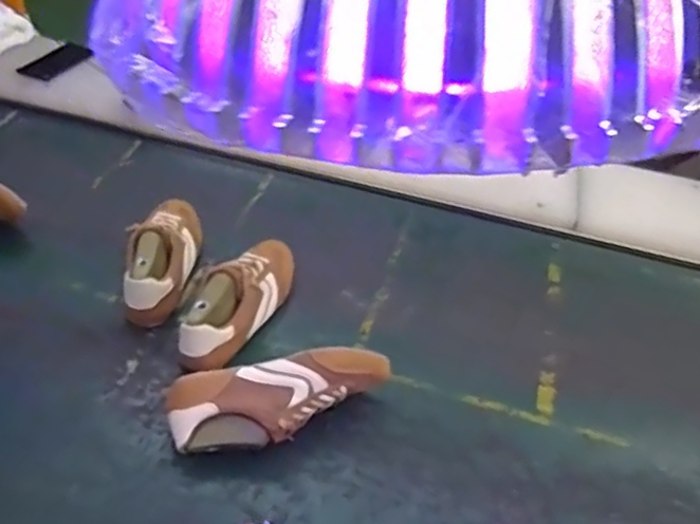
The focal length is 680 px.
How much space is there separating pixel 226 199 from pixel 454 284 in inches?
17.06

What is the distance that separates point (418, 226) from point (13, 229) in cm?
65.9

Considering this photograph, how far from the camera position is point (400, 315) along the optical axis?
100.5 cm

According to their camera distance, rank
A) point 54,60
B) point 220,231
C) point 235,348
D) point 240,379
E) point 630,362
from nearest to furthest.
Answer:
point 240,379, point 235,348, point 630,362, point 220,231, point 54,60

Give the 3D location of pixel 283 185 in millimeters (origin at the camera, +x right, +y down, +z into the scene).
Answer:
(-120, -139, 1226)

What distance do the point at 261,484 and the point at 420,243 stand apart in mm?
523

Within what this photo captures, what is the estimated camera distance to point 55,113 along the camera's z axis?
135.0cm

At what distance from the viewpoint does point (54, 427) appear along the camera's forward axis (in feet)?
2.62

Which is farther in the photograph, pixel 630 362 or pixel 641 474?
pixel 630 362

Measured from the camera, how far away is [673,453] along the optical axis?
856mm

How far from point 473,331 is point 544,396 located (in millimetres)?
142

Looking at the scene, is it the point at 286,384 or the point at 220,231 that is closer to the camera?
the point at 286,384

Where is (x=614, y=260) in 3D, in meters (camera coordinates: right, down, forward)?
(0.456, -0.003, 1.162)

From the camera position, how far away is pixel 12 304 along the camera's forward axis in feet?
3.13

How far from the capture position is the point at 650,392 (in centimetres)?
93.6

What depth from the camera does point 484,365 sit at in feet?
3.10

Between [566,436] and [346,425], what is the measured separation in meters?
0.28

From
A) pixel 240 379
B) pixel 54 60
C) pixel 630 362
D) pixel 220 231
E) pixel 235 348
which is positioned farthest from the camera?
pixel 54 60

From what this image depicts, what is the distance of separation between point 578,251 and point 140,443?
781mm

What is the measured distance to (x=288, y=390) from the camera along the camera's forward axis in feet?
2.57

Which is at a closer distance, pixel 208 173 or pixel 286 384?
pixel 286 384

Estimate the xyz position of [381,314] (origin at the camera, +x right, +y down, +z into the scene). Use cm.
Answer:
(4.6, 7.8, 100.3)

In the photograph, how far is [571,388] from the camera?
0.93 metres
